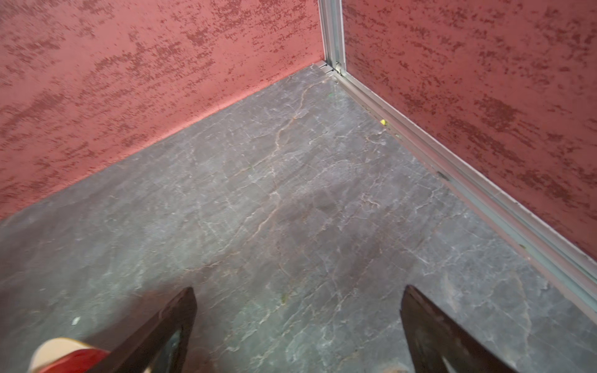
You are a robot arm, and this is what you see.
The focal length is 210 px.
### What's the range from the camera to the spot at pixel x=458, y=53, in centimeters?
Depth: 23.4 centimeters.

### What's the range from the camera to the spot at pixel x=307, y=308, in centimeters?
Depth: 19.3 centimeters.

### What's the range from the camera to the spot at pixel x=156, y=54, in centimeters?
Depth: 36.1 centimeters.

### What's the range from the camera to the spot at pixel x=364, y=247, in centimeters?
Depth: 21.1 centimeters.

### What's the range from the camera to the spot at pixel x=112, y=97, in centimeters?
Depth: 37.6 centimeters.

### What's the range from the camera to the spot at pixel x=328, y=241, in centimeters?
Depth: 22.4 centimeters.

